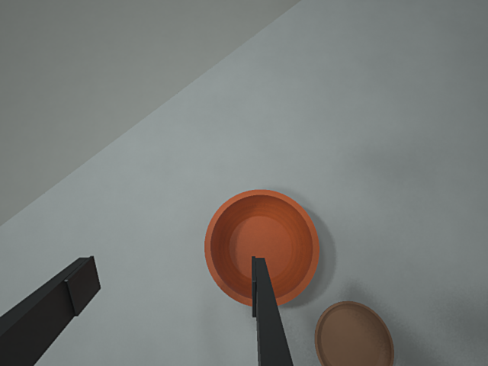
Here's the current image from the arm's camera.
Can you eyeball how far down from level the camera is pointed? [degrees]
70 degrees
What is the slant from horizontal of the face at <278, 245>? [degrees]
0 degrees
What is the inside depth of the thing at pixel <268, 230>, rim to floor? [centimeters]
2.6 cm
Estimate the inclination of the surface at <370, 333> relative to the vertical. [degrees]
90 degrees
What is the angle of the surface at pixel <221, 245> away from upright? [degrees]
34 degrees
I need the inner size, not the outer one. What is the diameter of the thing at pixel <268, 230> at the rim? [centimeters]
7.3 cm
